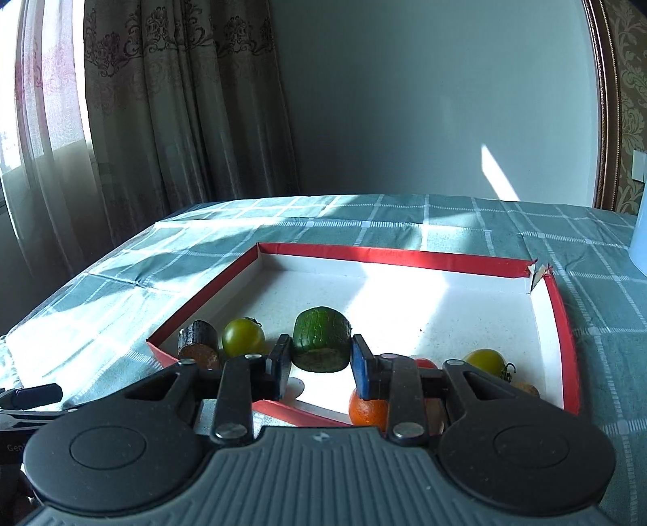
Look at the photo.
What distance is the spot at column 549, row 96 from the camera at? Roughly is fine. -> 24 inches
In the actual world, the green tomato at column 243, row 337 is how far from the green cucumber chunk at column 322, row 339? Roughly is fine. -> 5 inches
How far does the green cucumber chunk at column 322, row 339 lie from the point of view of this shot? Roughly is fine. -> 5 inches
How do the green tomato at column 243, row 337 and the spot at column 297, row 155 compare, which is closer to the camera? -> The green tomato at column 243, row 337
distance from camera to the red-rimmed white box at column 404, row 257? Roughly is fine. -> 12 inches
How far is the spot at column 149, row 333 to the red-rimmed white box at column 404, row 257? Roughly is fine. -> 11 inches
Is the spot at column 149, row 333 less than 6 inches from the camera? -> No
